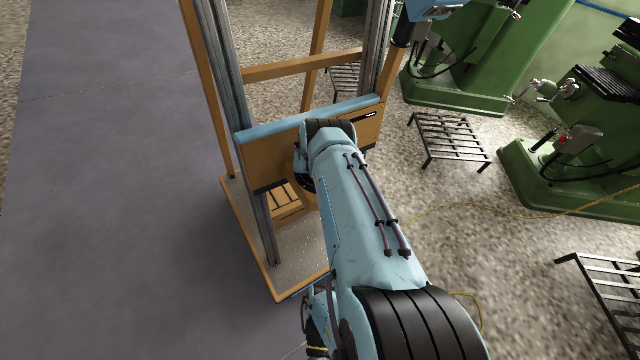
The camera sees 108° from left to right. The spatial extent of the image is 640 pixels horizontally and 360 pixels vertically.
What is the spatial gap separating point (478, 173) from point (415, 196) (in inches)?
24.69

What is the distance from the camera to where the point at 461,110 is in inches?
90.01

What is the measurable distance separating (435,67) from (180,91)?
2349 millimetres

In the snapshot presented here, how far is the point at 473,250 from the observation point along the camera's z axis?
141.5cm

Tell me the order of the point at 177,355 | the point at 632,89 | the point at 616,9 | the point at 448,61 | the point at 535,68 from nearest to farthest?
the point at 177,355 → the point at 632,89 → the point at 616,9 → the point at 535,68 → the point at 448,61

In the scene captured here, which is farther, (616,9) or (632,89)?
(616,9)

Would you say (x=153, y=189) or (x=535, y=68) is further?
(x=535, y=68)

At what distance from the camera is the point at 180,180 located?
1490 mm

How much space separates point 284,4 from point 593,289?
4.467 m

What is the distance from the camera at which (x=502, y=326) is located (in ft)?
3.863

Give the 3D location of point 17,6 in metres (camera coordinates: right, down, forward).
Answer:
(-3.414, -1.958, 2.642)

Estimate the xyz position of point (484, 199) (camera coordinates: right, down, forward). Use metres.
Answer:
(1.170, 0.139, 1.665)

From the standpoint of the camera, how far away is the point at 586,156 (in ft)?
5.676

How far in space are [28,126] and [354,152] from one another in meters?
2.438

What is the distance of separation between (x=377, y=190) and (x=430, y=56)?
240.8cm

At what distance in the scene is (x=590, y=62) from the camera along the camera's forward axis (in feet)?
6.805

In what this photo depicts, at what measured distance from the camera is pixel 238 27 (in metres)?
2.921

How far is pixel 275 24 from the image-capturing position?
309.4cm

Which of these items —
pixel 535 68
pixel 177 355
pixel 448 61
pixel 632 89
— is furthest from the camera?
pixel 448 61

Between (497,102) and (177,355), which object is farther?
(497,102)

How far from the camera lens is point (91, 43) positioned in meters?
2.341

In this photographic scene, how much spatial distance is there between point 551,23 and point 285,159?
241.2 cm

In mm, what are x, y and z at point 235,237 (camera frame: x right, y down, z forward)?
(-471, 320, 1305)
